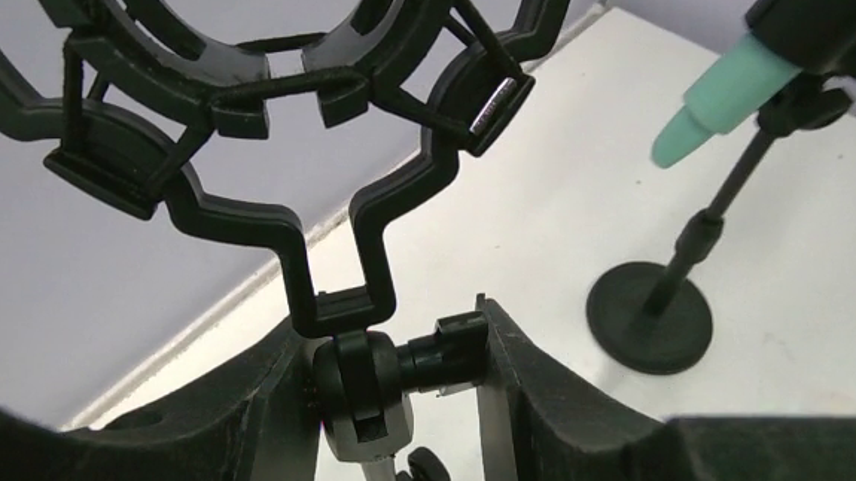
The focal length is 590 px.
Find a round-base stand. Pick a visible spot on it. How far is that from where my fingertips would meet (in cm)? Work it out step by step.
Where the fingertips would meet: pixel (404, 314), depth ≈ 14.9 cm
Round-base stand: pixel (666, 344), depth ≈ 50.0 cm
Ahead = object depth - fingertip depth = 50.0 - 14.9 = 35.1 cm
Right of the fingertips ≈ 21.0 cm
Down from the fingertips ≈ 7.1 cm
Total distance = sqrt(ahead^2 + right^2 + down^2) = sqrt(35.1^2 + 21.0^2 + 7.1^2) = 41.5 cm
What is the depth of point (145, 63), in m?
0.078
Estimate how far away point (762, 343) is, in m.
0.514
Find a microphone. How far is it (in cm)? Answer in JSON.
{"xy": [751, 73], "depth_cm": 27.8}
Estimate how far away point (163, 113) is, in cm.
8.1
